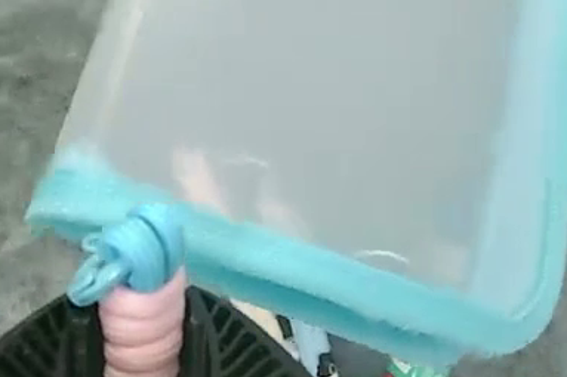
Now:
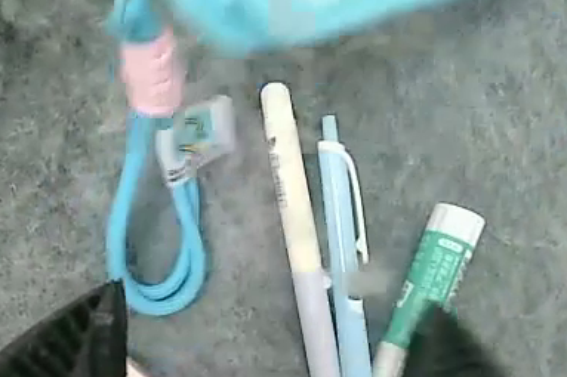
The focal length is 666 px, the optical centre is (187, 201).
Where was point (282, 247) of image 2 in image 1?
hidden
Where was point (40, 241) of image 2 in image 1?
out of view
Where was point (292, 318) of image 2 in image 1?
out of view
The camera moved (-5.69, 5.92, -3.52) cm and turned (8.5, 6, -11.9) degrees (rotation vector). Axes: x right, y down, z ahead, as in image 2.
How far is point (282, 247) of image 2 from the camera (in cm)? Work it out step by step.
In image 1: hidden, so can't triangulate
Depth ≈ 26.1 cm
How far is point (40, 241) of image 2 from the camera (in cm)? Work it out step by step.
In image 1: out of view, so can't triangulate
Depth ≈ 24.4 cm
